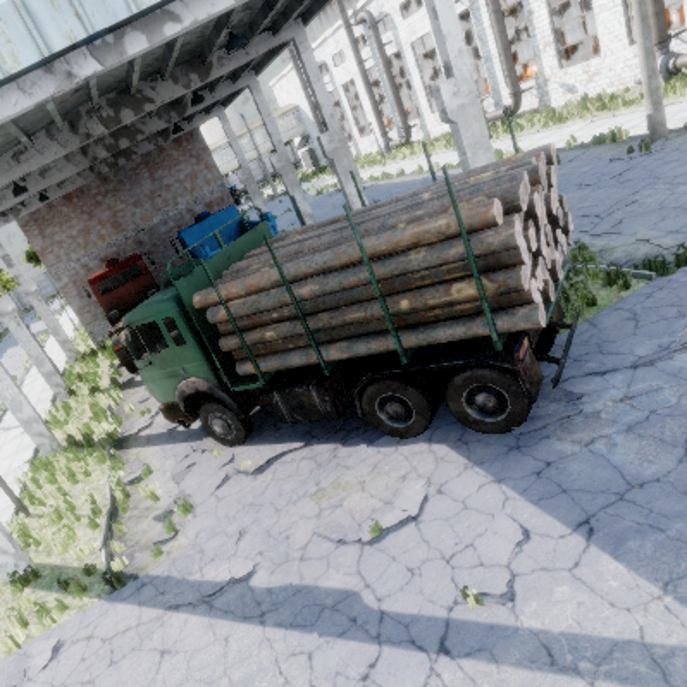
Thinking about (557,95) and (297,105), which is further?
(297,105)

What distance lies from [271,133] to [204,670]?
69.7 feet

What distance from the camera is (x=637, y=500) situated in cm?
698

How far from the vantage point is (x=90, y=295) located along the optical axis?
26.8 metres

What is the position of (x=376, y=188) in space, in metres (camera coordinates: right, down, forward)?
(1.81, -9.73, 37.78)

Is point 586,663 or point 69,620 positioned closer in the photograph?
point 586,663

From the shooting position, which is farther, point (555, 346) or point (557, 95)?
point (557, 95)

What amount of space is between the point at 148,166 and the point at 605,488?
91.3 feet

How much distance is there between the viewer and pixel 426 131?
48.4 m

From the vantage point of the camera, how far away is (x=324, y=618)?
269 inches

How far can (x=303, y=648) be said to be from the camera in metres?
6.51

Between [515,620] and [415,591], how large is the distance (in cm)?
125

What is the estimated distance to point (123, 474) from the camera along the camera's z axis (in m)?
13.1

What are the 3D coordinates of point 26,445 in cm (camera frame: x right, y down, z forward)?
(-1185, 379, 1888)

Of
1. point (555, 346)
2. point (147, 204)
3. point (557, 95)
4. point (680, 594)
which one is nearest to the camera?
point (680, 594)

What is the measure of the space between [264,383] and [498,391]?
4099 millimetres

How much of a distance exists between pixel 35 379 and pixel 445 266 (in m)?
28.7

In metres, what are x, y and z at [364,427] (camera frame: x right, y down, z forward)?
(0.36, 1.71, 10.89)

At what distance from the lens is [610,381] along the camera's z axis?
9384mm

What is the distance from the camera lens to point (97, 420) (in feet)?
57.4

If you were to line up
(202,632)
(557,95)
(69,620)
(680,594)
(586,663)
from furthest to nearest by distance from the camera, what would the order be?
(557,95) > (69,620) > (202,632) > (680,594) > (586,663)

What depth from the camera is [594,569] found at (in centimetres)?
628

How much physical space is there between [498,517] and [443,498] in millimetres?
1006
